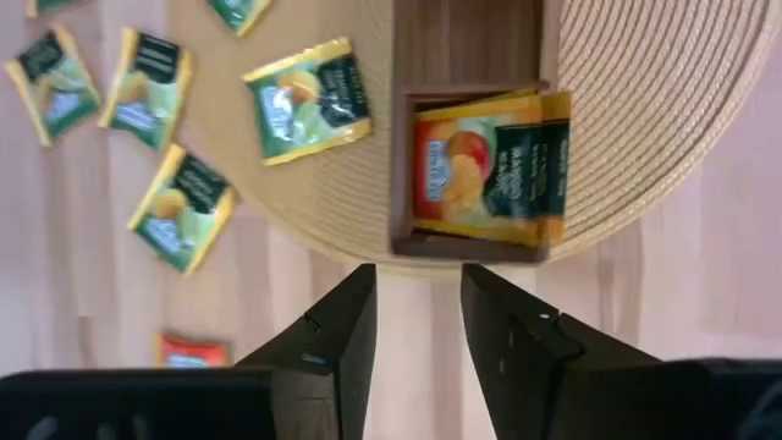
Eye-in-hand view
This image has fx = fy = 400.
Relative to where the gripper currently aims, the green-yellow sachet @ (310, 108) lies 61 mm left and 32 mm up.
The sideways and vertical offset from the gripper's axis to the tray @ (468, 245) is 27 mm right and 22 mm down.
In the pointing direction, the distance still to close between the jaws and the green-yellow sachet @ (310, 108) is 170 mm.
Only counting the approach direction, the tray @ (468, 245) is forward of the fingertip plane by 75 mm.
